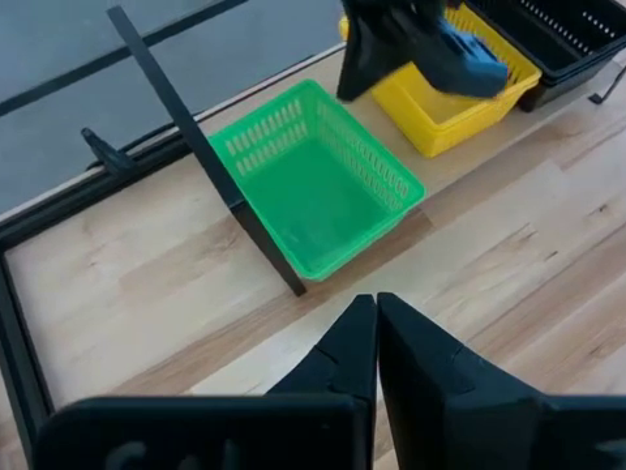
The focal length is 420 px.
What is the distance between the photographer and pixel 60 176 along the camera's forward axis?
5.091ft

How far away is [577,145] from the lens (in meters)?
0.44

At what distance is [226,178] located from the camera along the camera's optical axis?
0.787 ft

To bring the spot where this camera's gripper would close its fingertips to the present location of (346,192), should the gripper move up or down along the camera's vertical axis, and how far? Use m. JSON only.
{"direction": "up", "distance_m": 0.060}

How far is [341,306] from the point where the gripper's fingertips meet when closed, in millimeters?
280

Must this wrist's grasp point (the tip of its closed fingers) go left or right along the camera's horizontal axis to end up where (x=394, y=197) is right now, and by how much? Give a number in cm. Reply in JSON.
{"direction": "right", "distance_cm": 5.6}

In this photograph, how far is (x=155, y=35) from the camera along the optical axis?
1.83 meters

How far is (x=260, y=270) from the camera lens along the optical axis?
1.338 feet

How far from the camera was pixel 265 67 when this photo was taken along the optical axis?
1.69 meters

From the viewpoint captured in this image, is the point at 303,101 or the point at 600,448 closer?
the point at 600,448

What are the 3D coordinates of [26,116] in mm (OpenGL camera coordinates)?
(-1123, 464, -1705)

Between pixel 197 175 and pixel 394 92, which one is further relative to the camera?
pixel 197 175

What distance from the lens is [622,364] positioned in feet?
1.11

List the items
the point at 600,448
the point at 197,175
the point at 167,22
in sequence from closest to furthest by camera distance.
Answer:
1. the point at 600,448
2. the point at 197,175
3. the point at 167,22

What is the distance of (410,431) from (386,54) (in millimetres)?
263

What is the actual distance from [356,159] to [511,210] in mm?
165

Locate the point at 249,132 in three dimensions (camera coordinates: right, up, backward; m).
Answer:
(-0.057, 0.093, -0.386)

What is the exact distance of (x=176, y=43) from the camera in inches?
70.91

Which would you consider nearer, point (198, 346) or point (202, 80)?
point (198, 346)

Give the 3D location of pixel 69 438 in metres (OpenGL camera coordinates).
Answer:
(-0.021, -0.017, -0.037)

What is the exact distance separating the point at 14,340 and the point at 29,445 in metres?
0.09

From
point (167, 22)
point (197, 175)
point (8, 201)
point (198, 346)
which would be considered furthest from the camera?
point (167, 22)

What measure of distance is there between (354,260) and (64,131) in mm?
1643

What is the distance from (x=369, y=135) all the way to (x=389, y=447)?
0.843 ft

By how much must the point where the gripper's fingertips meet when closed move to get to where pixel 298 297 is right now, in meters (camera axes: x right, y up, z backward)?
(-0.029, -0.037, -0.283)

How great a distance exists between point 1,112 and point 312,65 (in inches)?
69.84

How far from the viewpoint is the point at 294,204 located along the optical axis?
1.308 ft
